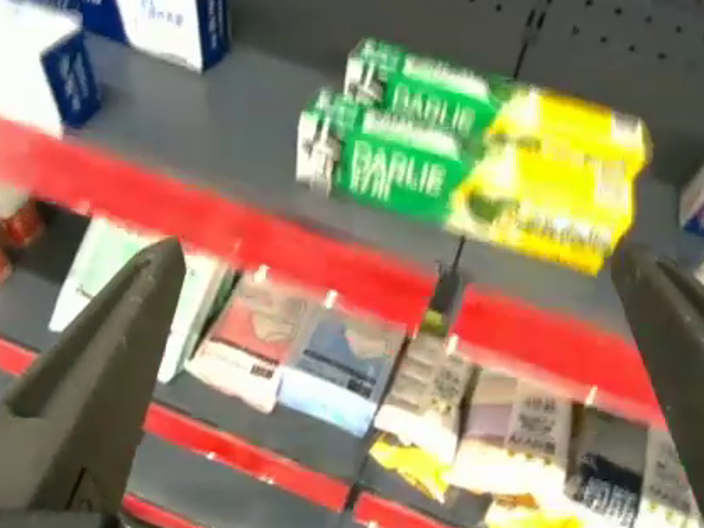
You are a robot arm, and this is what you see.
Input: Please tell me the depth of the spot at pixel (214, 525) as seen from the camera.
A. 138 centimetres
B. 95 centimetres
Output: B
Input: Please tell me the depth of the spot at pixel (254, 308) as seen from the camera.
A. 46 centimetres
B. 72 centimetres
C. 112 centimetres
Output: B
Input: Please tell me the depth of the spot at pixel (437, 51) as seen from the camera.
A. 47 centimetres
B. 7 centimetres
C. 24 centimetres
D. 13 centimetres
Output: A
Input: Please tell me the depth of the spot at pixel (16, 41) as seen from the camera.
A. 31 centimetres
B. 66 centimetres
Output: A
